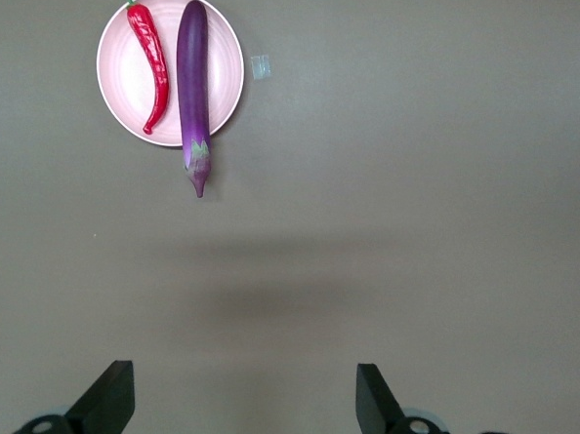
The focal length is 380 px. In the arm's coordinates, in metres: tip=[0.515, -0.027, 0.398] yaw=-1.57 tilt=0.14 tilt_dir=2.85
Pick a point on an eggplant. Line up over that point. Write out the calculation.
Eggplant: at (192, 45)
Going straight down, the gripper lands at: (274, 209)
Gap right in the picture ≈ -0.097 m
Gap up in the picture ≈ 0.220 m
Picture right, in the arm's axes = (cos(yaw), sin(yaw)) = (cos(-1.57), sin(-1.57)) = (0.001, -1.000)
Picture up, in the arm's axes = (-sin(yaw), cos(yaw)) = (1.000, 0.001)
Move = gap right × picture right + gap up × picture up = -0.097 × (0.001, -1.000) + 0.220 × (1.000, 0.001) = (0.220, 0.097) m
Target = tip + move = (0.515, -0.027) + (0.220, 0.097) = (0.735, 0.070) m
Length of the move = √(0.220² + 0.097²) = 0.240 m
Lined up already (within 0.02 m)? 0.240 ≥ 0.02, so no
